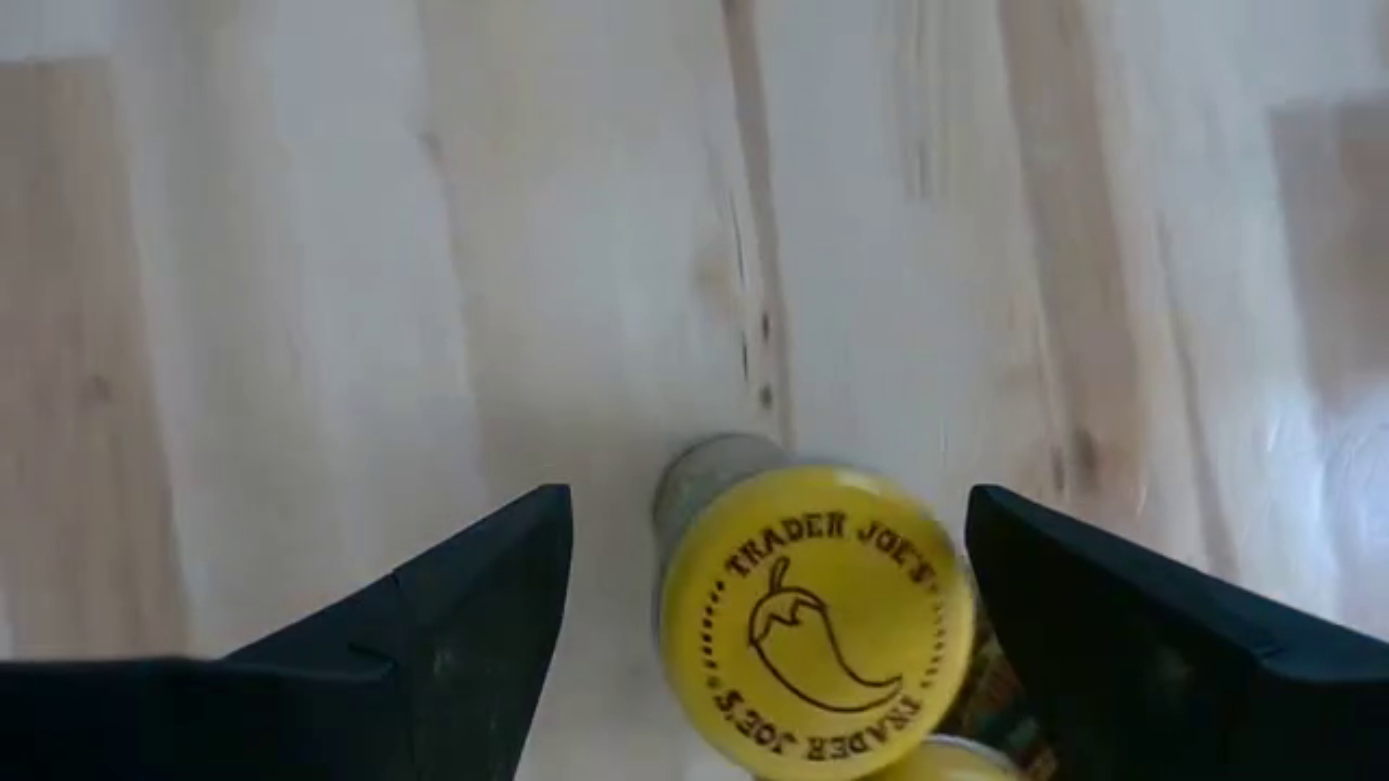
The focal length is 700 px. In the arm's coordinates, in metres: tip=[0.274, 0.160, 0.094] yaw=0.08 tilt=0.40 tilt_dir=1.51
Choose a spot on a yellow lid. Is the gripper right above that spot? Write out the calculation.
Yellow lid: at (817, 599)
Where the gripper would land: (776, 514)
Gap right in the picture: about 0.005 m
Gap up in the picture: about -0.011 m
Picture right, in the arm's axes = (cos(yaw), sin(yaw)) = (cos(0.08), sin(0.08)) = (0.997, 0.080)
Picture up, in the arm's axes = (-sin(yaw), cos(yaw)) = (-0.080, 0.997)
Move = gap right * picture right + gap up * picture up = 0.005 * (0.997, 0.080) + (-0.011) * (-0.080, 0.997) = (0.006, -0.011) m
Target = tip + move = (0.274, 0.160) + (0.006, -0.011) = (0.280, 0.149) m
Length of the move = sqrt(0.006^2 + (-0.011)^2) = 0.013 m
Lined up (within 0.02 m)? 0.013 < 0.02, so yes
